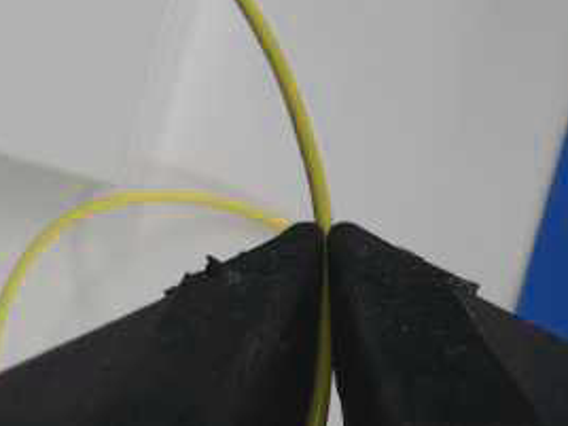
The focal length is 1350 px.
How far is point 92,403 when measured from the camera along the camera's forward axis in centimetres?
8.4

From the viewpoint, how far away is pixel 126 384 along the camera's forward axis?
0.290 feet

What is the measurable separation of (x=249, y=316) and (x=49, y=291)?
0.586ft

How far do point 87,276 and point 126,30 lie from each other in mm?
54

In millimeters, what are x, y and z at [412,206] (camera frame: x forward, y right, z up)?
(291, 28, 1)

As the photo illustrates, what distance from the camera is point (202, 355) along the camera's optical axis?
97 mm

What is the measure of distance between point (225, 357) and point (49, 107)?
173 millimetres

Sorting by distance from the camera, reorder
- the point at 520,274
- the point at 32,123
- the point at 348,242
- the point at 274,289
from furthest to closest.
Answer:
the point at 520,274 → the point at 32,123 → the point at 348,242 → the point at 274,289

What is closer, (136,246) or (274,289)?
(274,289)

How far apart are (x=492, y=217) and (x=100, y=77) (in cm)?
9.2

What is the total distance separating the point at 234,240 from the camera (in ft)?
0.94

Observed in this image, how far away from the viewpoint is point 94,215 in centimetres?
28.1

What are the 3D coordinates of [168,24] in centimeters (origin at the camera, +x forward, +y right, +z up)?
(27.1, -2.3, 3.8)

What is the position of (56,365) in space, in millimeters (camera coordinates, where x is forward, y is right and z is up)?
(93, -16, -11)

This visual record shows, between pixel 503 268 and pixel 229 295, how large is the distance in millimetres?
188

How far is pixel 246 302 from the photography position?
115mm

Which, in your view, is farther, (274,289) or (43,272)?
(43,272)

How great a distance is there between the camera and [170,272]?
0.29 meters

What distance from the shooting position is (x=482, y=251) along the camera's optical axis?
29.5cm

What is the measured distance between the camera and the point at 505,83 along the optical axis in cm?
29.1

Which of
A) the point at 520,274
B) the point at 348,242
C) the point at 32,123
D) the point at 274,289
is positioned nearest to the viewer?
the point at 274,289

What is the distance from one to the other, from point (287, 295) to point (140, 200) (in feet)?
0.52

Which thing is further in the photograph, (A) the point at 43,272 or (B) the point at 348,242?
(A) the point at 43,272
